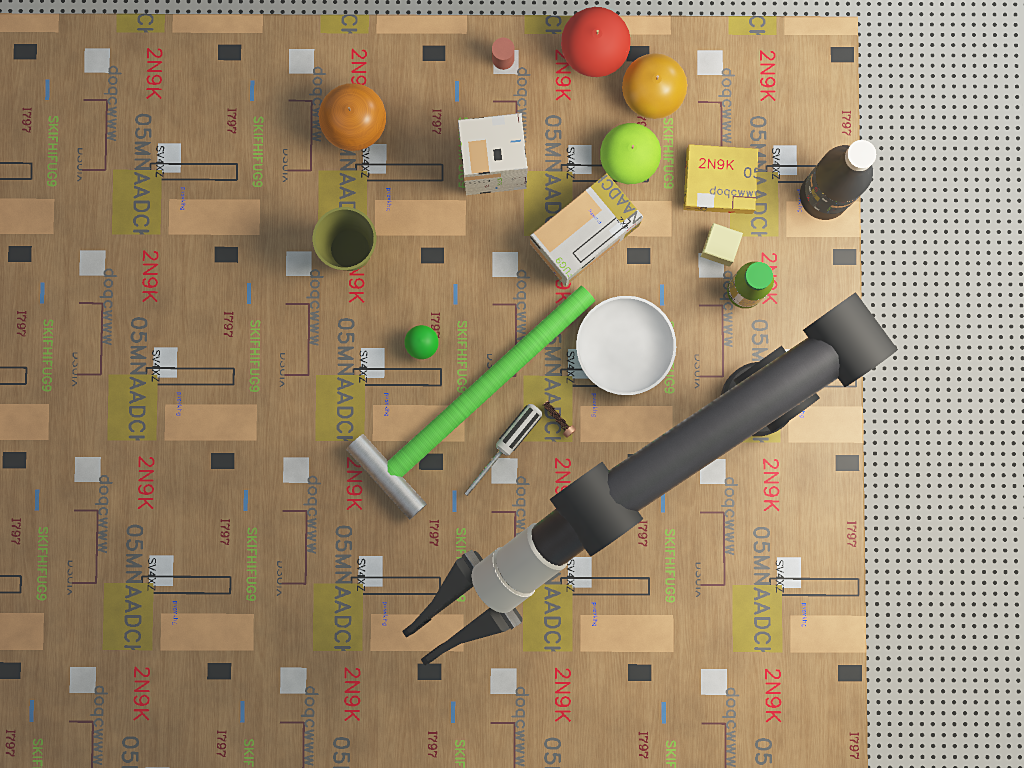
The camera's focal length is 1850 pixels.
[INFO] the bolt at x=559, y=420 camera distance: 2.16 meters
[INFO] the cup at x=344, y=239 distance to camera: 2.18 meters
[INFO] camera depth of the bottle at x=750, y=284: 2.06 meters
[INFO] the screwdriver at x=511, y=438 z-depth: 2.15 meters
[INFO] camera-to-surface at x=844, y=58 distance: 2.21 meters
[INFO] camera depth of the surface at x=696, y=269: 2.18 meters
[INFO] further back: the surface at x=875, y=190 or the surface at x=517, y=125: the surface at x=875, y=190
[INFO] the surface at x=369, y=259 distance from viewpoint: 2.18 meters
